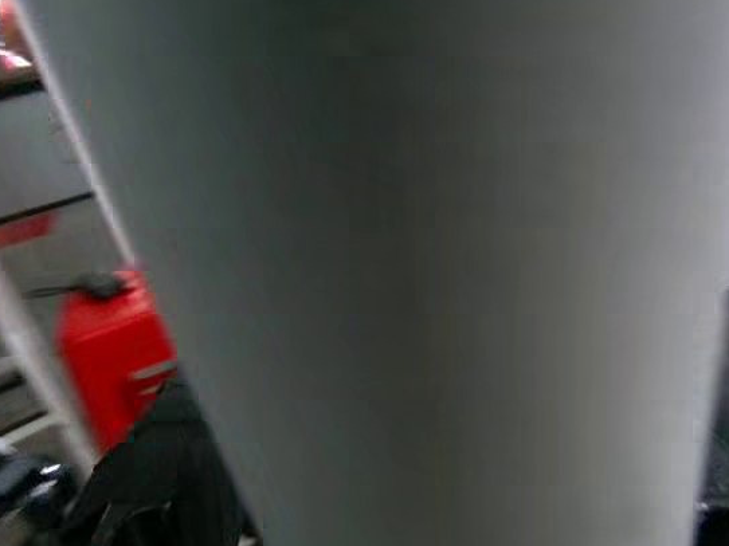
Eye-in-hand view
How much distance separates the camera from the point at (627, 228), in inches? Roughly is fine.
2 inches from the camera.
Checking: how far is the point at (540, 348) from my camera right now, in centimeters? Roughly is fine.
Depth: 5 centimeters.
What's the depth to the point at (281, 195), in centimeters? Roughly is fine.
Approximately 4 centimeters.
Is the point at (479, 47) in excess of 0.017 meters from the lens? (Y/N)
Y.
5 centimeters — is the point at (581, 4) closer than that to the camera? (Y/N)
Y.
